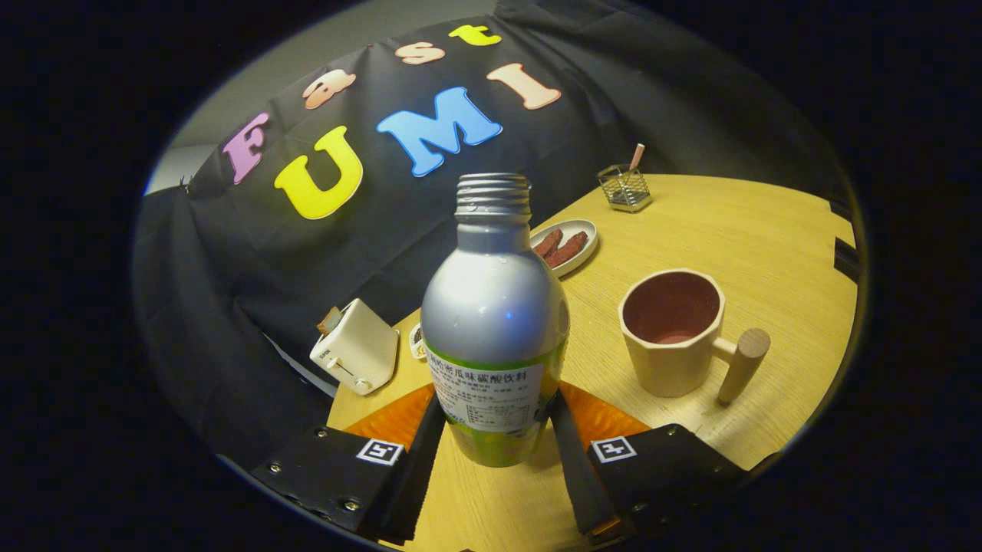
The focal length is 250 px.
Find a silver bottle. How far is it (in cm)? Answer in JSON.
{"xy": [495, 307], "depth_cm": 8.2}
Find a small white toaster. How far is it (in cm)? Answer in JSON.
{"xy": [355, 346], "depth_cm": 39.9}
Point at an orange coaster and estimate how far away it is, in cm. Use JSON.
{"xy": [606, 418], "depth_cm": 9.2}
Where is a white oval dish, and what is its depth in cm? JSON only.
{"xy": [566, 245], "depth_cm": 45.4}
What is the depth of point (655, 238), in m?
0.362
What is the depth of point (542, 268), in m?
0.094
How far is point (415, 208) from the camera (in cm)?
67.2
